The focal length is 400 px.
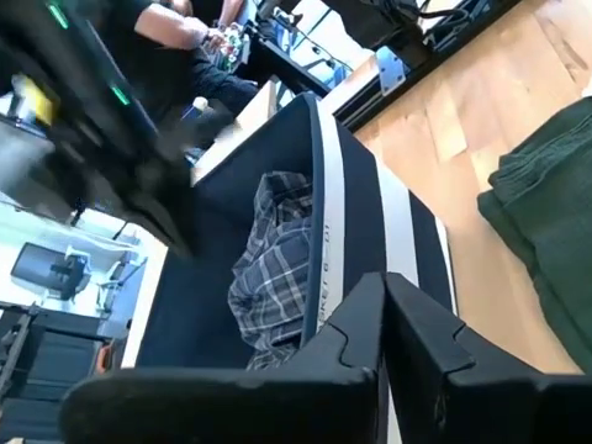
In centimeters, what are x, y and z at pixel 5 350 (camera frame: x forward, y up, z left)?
(271.5, -82.5, 184.5)

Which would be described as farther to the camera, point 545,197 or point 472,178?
point 472,178

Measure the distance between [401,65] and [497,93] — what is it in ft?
0.683

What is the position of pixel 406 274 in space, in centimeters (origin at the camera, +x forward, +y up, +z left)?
(36.0, -4.8, -10.2)

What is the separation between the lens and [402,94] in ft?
2.233

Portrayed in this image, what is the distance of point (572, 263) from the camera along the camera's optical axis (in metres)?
0.339

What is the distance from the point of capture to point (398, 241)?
0.375 meters

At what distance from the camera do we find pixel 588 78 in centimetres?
42.0

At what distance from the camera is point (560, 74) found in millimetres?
450

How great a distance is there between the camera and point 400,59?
644 millimetres

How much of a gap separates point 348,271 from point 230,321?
26.0 cm

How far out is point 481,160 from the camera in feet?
1.626

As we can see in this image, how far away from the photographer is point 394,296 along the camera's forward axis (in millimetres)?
87

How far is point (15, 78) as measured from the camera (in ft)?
0.920

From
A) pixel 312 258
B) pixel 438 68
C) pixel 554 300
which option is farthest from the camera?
pixel 438 68

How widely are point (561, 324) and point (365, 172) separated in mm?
228

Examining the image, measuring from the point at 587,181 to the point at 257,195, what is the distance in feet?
1.106

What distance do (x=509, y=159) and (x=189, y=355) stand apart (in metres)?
0.435

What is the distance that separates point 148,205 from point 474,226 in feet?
1.182

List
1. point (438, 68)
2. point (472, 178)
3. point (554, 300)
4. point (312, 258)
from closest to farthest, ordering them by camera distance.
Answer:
1. point (312, 258)
2. point (554, 300)
3. point (472, 178)
4. point (438, 68)

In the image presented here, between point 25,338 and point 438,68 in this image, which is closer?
point 438,68

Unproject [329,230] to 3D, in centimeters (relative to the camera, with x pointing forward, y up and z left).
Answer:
(28.7, -0.6, -2.5)

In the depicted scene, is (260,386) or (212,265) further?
(212,265)
